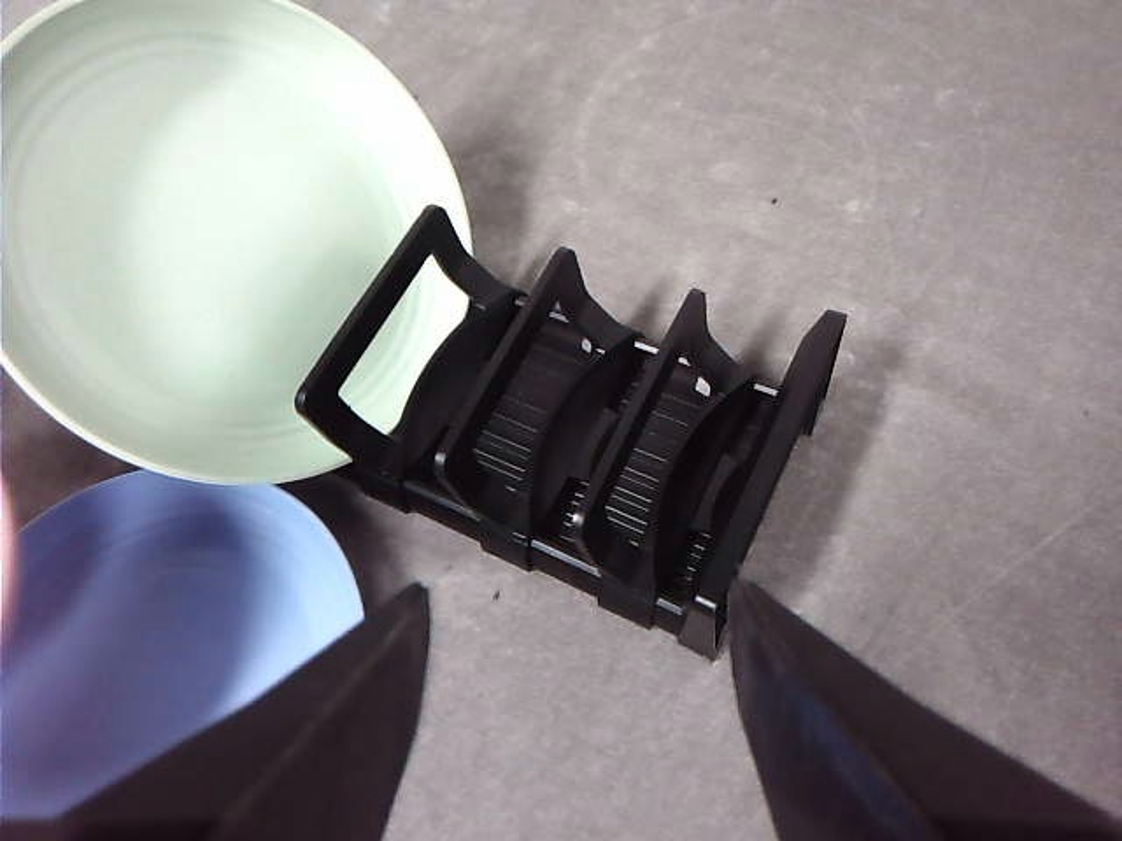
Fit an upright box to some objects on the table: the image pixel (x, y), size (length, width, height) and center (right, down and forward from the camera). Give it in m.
black dish rack: [577, 449]; [0.176, 0.113, 0.077]; [0.004, 0.001, 0.320] m

